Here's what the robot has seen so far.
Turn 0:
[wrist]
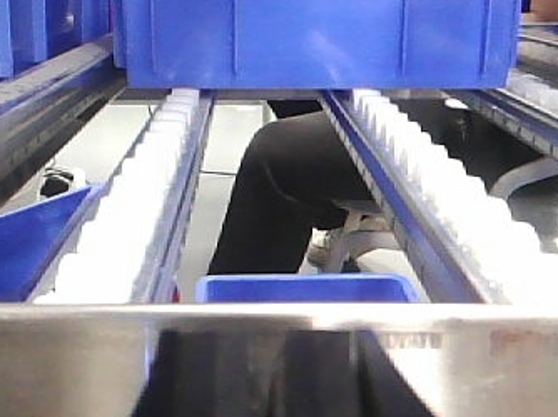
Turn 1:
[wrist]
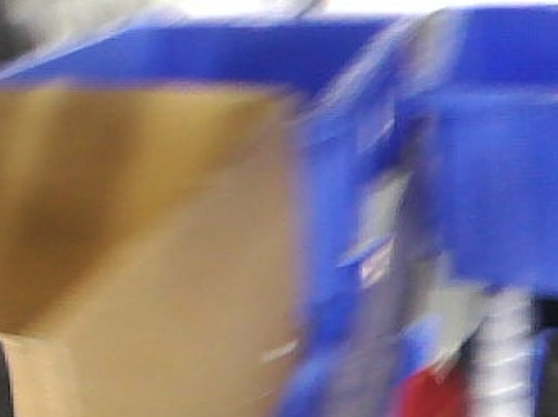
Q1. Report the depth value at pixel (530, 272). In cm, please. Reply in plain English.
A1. Maybe 68.9 cm.

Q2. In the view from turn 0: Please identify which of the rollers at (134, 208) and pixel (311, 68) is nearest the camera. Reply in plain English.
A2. The rollers at (134, 208) is nearer.

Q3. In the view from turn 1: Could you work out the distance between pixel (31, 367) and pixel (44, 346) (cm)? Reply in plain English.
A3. 0.9 cm or so.

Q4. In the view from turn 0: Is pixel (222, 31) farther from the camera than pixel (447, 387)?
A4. Yes

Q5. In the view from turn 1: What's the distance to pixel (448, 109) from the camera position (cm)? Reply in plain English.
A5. It's roughly 64.8 cm from the lens.

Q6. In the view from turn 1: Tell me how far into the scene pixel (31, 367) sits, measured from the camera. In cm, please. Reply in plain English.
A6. It's roughly 26.7 cm from the lens.

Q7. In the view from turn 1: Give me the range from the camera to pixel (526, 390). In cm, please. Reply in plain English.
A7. I'd estimate 57.2 cm.

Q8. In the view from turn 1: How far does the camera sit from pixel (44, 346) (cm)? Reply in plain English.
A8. 26.4 cm or so.

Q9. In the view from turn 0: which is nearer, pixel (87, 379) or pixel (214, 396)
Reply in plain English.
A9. Closer: pixel (214, 396)

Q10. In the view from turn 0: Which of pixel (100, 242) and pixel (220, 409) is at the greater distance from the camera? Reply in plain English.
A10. That's pixel (100, 242).

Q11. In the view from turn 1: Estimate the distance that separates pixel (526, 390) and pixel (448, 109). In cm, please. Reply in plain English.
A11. Best guess: 21.8 cm.

